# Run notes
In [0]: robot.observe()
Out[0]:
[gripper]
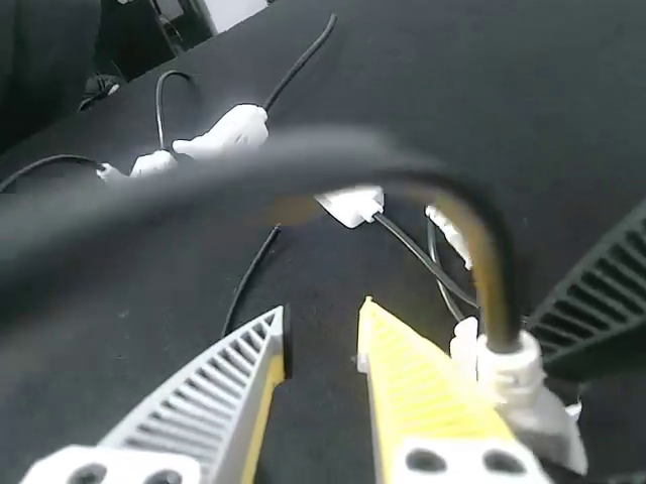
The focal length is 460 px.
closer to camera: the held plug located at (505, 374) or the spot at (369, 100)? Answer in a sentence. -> Between the held plug located at (505, 374) and the spot at (369, 100), the one that comes first in depth is the held plug located at (505, 374).
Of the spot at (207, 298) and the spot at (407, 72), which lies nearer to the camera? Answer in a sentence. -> Between the spot at (407, 72) and the spot at (207, 298), the nearer to the camera turns out to be the spot at (207, 298).
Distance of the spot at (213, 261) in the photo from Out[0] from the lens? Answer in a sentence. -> The camera is separated from the spot at (213, 261) in the photo from Out[0] by 27 cm.
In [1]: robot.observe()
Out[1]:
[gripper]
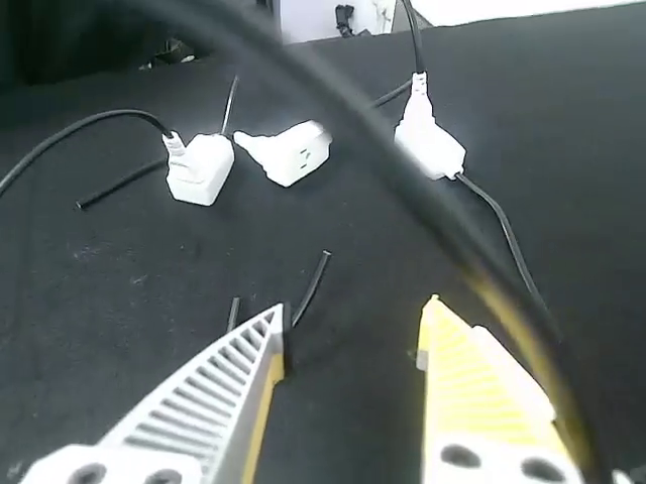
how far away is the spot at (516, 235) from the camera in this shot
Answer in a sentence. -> From the viewpoint of this photo, the spot at (516, 235) is 30 cm away.
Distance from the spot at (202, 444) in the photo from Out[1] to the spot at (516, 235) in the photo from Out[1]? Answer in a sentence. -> Between the spot at (516, 235) in the photo from Out[1] and the spot at (202, 444) in the photo from Out[1], the distance is 27 cm.
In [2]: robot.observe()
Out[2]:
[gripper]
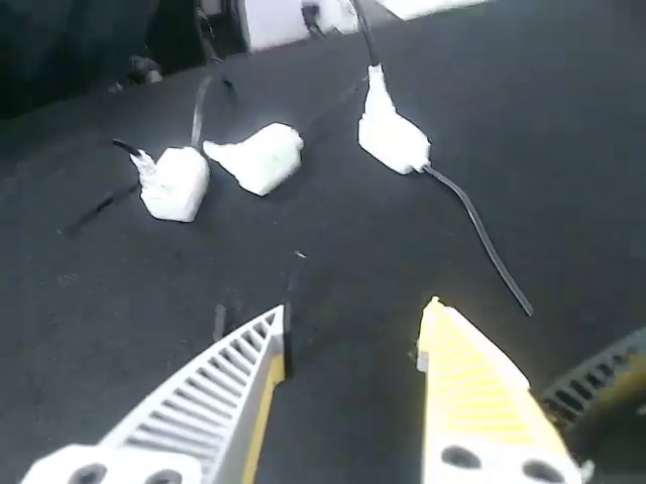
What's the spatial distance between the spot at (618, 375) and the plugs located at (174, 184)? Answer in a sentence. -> The segment joining the spot at (618, 375) and the plugs located at (174, 184) has a length of 27 cm.
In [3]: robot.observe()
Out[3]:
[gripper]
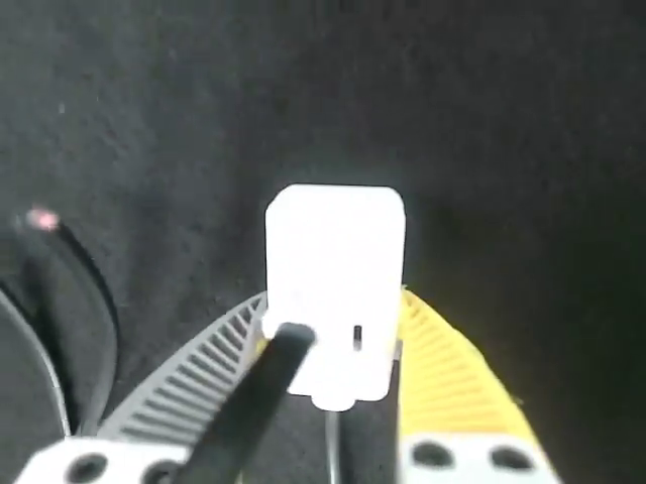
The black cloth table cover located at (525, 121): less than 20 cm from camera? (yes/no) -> Yes
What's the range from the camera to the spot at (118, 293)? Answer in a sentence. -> The camera sees the spot at (118, 293) at a depth of 13 cm.
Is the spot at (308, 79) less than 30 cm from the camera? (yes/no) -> Yes
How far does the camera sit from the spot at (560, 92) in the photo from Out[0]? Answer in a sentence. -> Seen from the camera, the spot at (560, 92) in the photo from Out[0] lies at a depth of 28 cm.
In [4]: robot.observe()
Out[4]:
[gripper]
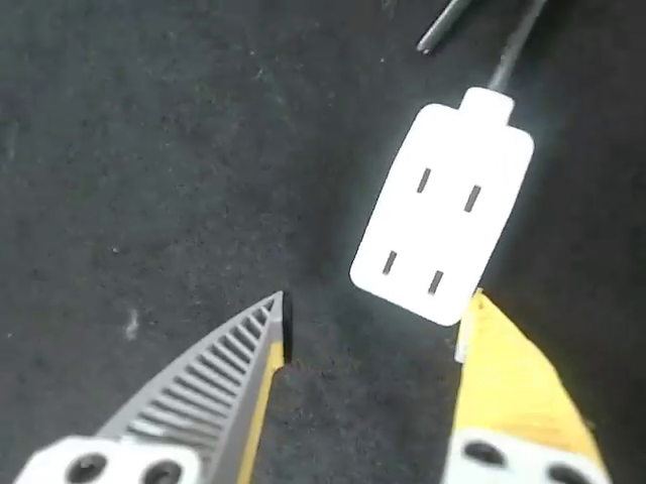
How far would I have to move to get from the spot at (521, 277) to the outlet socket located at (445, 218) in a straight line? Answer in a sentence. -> distance from the spot at (521, 277) to the outlet socket located at (445, 218) is roughly 4 cm
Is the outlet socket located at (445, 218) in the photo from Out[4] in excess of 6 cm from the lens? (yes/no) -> Yes
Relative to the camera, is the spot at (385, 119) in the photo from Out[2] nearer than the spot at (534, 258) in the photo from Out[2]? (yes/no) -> No
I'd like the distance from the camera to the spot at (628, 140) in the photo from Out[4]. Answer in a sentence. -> The depth of the spot at (628, 140) in the photo from Out[4] is 12 cm.
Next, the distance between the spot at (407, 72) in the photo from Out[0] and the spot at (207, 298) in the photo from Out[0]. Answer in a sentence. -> The spot at (407, 72) in the photo from Out[0] and the spot at (207, 298) in the photo from Out[0] are 20 cm apart.
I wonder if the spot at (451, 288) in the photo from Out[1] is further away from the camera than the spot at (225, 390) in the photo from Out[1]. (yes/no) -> Yes
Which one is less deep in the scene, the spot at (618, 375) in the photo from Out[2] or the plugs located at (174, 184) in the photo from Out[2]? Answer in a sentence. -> Of the spot at (618, 375) in the photo from Out[2] and the plugs located at (174, 184) in the photo from Out[2], the lower depth value goes to the spot at (618, 375) in the photo from Out[2].
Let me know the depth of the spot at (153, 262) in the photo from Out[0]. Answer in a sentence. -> The depth of the spot at (153, 262) in the photo from Out[0] is 28 cm.
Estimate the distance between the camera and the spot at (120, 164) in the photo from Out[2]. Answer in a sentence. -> In camera coordinates, the spot at (120, 164) in the photo from Out[2] has a depth of 36 cm.
